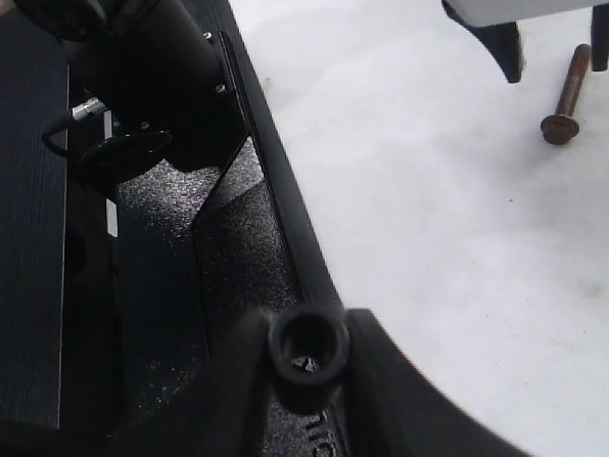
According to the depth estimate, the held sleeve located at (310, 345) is 0.109 m from the camera.
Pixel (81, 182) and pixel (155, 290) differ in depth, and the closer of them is pixel (155, 290).
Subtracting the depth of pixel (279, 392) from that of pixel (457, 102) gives 0.231 m.
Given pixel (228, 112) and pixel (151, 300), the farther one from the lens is pixel (228, 112).
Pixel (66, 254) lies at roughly 0.374 m from the camera.
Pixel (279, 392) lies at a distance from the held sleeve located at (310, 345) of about 0.011 m.
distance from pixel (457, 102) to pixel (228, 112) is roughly 0.175 m
